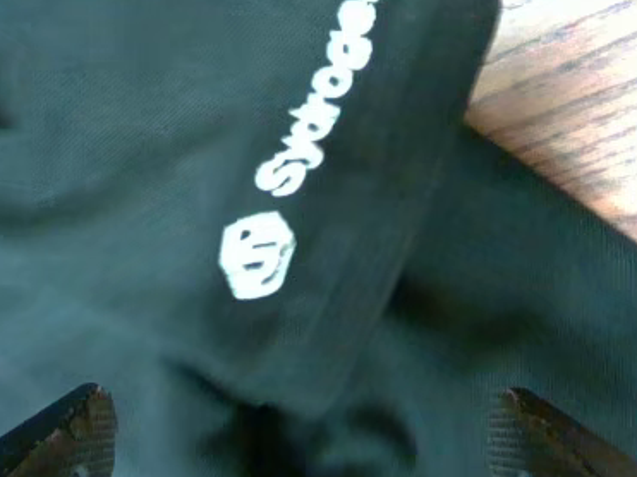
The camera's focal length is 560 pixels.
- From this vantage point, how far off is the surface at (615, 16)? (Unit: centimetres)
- 12.2 centimetres or so.
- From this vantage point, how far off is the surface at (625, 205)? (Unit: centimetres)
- 13.4 centimetres or so.
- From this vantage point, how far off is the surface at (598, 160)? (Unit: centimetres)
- 13.2 centimetres or so.
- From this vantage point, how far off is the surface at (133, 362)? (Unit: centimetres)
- 16.6 centimetres or so.
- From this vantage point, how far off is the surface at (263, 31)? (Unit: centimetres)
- 13.3 centimetres or so.
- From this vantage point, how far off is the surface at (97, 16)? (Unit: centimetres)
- 14.0 centimetres or so.
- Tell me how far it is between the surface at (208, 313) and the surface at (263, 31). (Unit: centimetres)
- About 7.6 centimetres apart.
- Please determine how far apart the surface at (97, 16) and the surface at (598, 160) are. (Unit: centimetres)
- That's roughly 13.0 centimetres.
